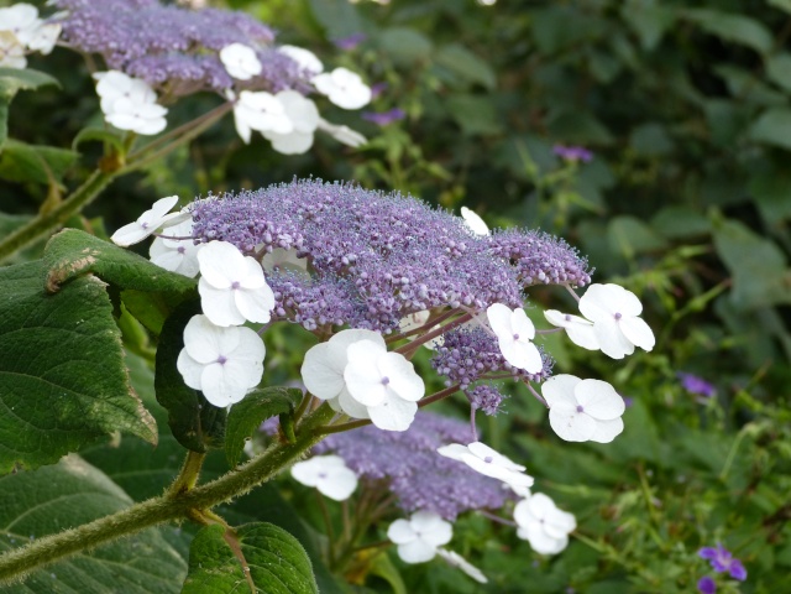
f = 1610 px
(1) Looking at this photo, what's the depth of the spot at pixel (68,432) (cm)?
Solution: 55.6
(2) Guess how far the white sterile flower seen at (488,463) is from the lens. I need it in cm.
Solution: 57.8
(3) How far is the white petal seen at (393,413) located from the white sterile flower seen at (488,463) (cm)?
Solution: 5.3
